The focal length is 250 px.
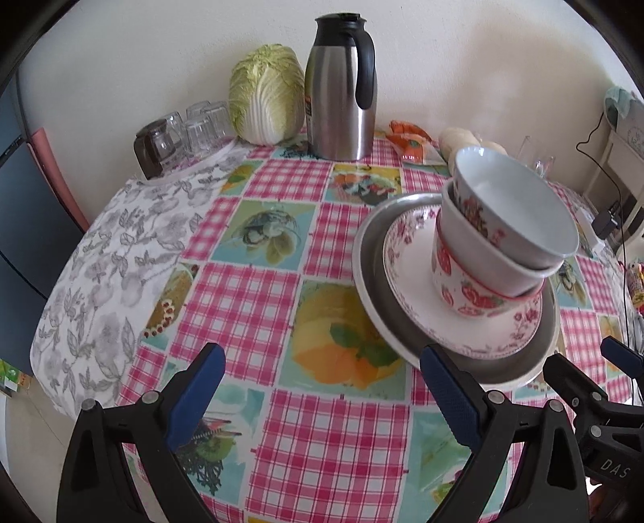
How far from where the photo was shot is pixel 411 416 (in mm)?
184

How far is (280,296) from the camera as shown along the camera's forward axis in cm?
25.9

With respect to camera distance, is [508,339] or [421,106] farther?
[421,106]

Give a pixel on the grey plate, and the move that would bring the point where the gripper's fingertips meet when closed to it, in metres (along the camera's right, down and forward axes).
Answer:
[370,282], offset (0.041, -0.030, 0.068)

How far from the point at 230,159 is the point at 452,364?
504mm

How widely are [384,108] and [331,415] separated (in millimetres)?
616

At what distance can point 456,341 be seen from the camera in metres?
0.182

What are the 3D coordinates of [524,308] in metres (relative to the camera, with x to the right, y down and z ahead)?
(0.208, 0.033, 0.189)

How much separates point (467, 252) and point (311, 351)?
15.9 cm

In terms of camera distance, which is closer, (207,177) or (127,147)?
(207,177)

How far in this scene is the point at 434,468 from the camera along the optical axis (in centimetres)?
15.1

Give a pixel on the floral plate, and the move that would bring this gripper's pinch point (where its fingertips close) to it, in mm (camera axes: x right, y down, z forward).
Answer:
(411, 266), offset (91, -46, 108)

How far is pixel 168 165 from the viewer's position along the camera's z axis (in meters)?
0.438

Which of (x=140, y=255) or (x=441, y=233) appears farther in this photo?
(x=140, y=255)

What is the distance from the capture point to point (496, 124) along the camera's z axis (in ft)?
1.382

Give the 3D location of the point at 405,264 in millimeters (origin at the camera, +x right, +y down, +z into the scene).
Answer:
(85, -13, 237)

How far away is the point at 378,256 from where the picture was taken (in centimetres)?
21.7

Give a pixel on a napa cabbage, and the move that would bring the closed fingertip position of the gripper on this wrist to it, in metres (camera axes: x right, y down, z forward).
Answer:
(266, 93), offset (-0.095, -0.353, 0.204)

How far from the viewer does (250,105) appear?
1.153ft

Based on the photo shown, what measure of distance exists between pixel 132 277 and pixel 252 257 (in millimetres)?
190

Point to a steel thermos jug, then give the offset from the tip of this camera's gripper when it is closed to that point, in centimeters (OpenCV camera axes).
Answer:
(342, 89), offset (3.4, -32.9, 17.4)
